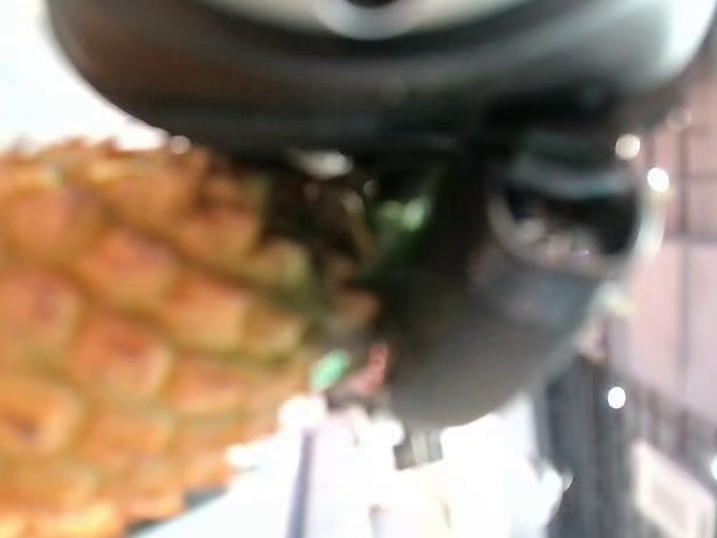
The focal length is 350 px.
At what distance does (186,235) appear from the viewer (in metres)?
0.069

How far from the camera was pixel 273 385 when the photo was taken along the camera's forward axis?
0.241ft

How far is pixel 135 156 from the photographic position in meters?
0.074

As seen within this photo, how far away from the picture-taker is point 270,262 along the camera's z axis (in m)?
0.072

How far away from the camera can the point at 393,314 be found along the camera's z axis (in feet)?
0.250

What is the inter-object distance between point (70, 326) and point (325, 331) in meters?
0.045

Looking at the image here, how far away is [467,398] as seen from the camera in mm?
73

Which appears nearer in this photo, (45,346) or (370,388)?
(45,346)

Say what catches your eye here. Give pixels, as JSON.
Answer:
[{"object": "pineapple", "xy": [110, 352]}]

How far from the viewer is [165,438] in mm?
70

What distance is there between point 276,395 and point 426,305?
37 millimetres

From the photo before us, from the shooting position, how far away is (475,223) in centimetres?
5.3

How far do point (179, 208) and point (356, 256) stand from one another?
0.036 metres

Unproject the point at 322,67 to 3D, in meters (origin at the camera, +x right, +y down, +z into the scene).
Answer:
(-0.005, -0.028, 0.050)

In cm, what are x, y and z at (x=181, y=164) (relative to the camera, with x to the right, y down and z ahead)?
(-3.5, -2.1, 7.2)

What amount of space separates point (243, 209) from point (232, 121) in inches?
0.71

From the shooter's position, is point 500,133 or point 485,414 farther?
point 485,414
